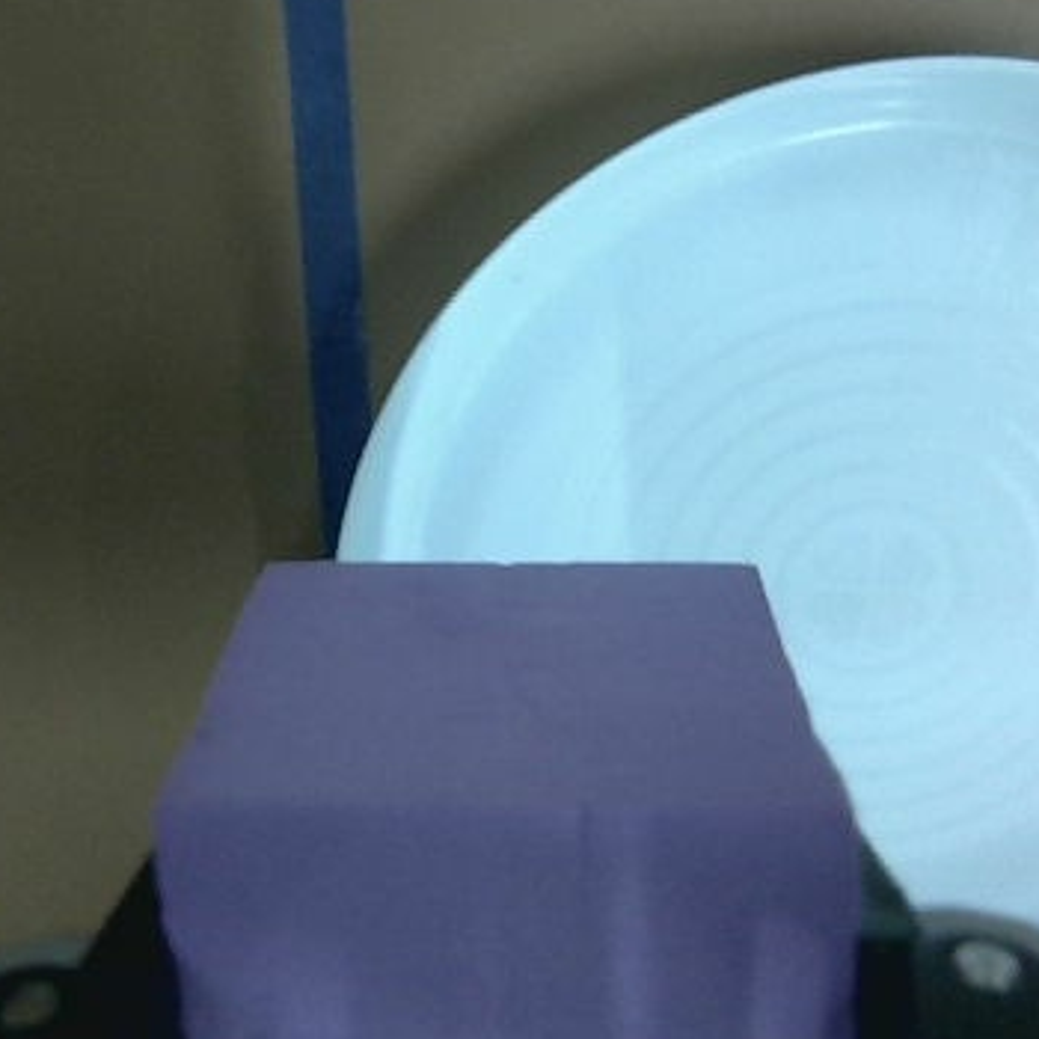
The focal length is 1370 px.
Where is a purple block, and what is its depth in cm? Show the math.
Location: (488, 802)
Opposite edges: (161, 805), (847, 805)
Size in pixels = 847 - 161 = 686 px
Actual size: about 5.8 cm
Depth = focal length * actual size / size in pixels = 1370 * 5.8 / 686 = 11.6 cm
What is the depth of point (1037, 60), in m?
0.22
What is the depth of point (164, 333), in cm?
23.7
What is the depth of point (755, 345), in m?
0.23
